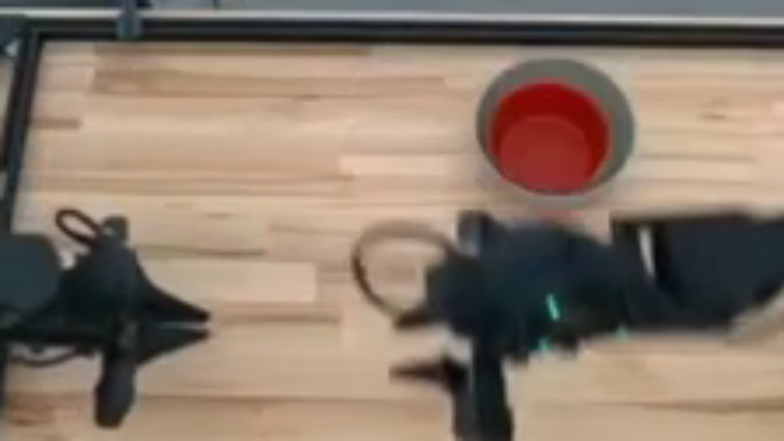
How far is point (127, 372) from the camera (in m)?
0.88
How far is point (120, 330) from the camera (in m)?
0.91
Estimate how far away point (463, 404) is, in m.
0.78
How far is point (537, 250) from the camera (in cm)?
70.2
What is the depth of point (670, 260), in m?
0.72
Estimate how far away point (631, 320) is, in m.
0.71
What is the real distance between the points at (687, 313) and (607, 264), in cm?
6.3
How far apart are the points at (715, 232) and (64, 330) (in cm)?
51.7
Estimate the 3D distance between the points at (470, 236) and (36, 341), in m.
0.36
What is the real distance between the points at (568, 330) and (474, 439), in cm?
9.9
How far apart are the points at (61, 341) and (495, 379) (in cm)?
36.1
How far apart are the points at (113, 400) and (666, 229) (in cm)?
44.5
